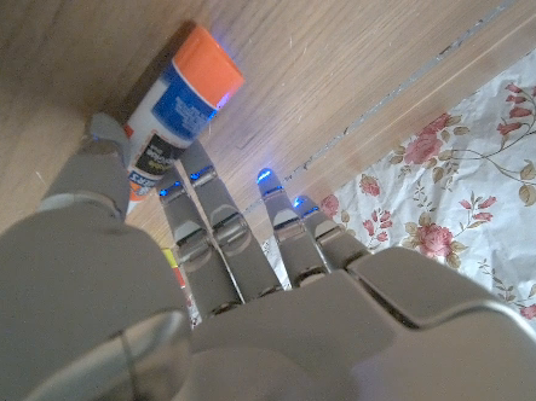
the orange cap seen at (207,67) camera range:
4 in
